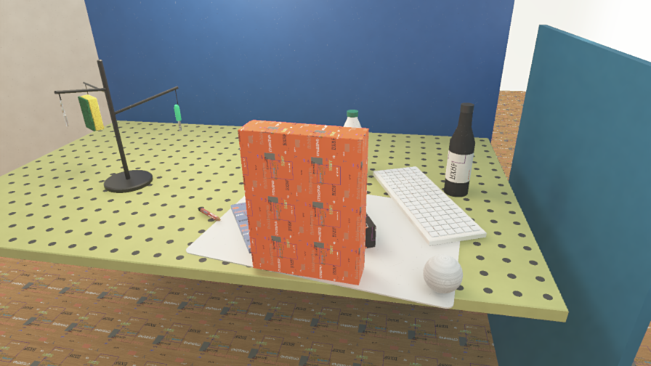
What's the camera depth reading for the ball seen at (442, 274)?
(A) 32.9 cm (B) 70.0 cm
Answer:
(B)
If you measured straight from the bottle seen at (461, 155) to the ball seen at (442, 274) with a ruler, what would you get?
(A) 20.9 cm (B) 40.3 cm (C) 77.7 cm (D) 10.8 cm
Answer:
(B)
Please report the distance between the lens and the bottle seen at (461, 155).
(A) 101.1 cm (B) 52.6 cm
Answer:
(A)
